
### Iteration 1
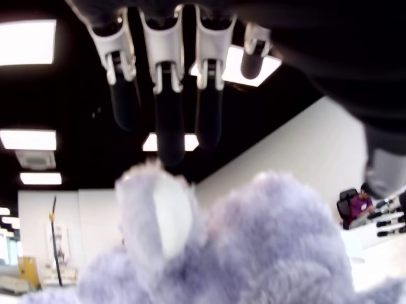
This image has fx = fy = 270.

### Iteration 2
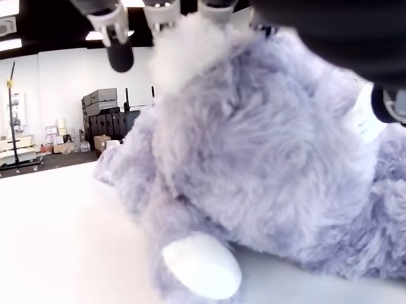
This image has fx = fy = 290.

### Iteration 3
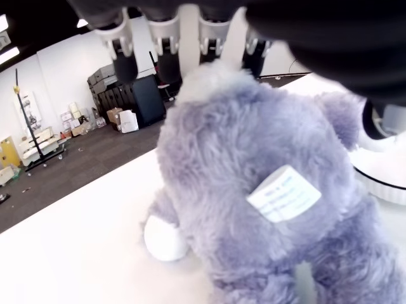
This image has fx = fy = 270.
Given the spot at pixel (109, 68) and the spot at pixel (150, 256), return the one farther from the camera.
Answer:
the spot at pixel (109, 68)
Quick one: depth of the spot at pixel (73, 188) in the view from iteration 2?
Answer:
0.36 m
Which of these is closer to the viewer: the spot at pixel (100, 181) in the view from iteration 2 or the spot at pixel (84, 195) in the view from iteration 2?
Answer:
the spot at pixel (84, 195) in the view from iteration 2
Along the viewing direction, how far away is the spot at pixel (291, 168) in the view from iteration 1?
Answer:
4.75 m
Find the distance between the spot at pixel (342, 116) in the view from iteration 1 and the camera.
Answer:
3.89 m
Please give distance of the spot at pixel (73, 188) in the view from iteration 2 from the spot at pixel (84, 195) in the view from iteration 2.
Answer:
0.04 m
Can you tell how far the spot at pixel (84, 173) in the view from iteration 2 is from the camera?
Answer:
0.44 m
